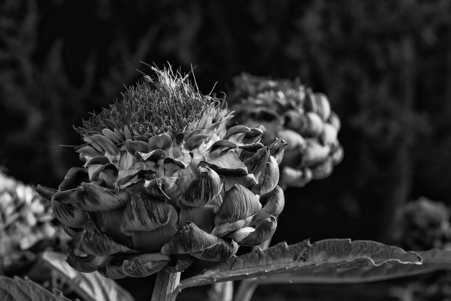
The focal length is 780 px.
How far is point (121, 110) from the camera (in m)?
0.411
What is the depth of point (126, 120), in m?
0.403
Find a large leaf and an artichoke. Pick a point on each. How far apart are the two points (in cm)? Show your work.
Large leaf: pixel (305, 260), depth ≈ 42.8 cm
Artichoke: pixel (165, 183), depth ≈ 37.3 cm
Offset across the image ≈ 8.6 cm
Depth offset = 42.8 − 37.3 = 5.5 cm
Distance = √(offset across the image² + depth offset²) = √(8.6² + 5.5²) = 10.2 cm
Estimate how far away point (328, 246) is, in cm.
43.1
